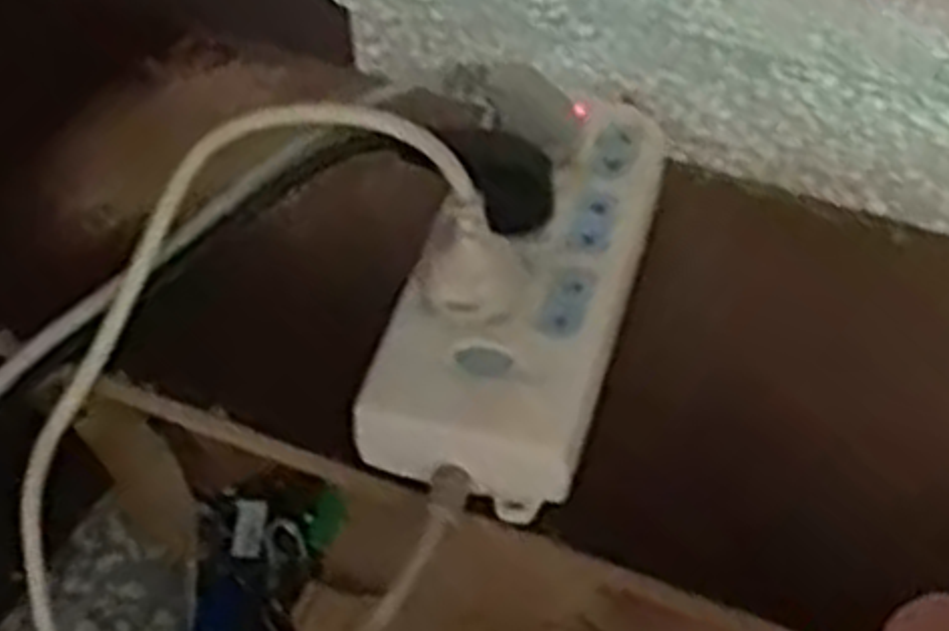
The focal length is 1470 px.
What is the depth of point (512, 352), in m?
0.521
